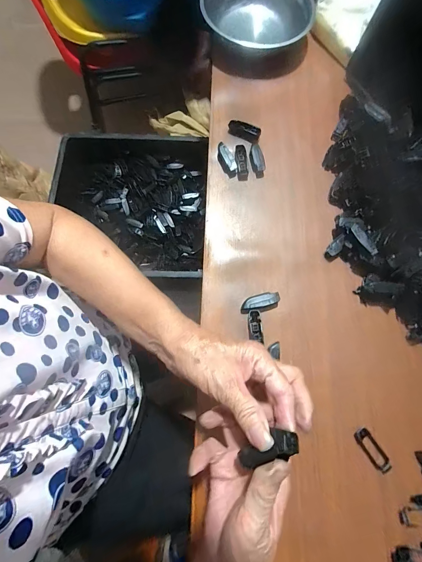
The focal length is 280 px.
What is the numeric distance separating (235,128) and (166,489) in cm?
60.4

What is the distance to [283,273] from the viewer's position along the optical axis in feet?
1.364

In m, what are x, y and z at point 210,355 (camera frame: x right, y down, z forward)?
(0.000, 0.060, 0.246)

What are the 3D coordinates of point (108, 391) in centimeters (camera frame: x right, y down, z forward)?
(-12.6, 13.1, 37.2)

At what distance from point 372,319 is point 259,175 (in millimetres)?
281

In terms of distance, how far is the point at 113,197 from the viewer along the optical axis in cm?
83.8

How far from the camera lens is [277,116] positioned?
469 millimetres

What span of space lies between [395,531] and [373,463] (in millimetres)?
73

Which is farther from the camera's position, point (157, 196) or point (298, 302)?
point (157, 196)

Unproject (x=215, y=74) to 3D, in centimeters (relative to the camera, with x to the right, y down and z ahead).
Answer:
(0.8, -40.0, 48.7)

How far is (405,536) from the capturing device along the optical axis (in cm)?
36.5

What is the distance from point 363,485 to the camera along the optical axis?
14.85 inches

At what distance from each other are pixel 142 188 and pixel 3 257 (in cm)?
62.2

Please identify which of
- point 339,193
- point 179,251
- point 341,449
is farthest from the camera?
point 179,251

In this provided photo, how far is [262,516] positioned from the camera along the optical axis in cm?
22.0

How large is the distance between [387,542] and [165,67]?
1.193 meters

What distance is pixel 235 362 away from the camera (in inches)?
9.76

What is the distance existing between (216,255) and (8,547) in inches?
13.24

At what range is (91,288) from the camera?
0.309 metres

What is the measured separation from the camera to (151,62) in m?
0.817

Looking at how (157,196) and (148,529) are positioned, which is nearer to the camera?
(148,529)

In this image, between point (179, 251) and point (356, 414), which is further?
point (179, 251)

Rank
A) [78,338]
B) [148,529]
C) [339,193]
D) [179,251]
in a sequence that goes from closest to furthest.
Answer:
1. [78,338]
2. [339,193]
3. [148,529]
4. [179,251]
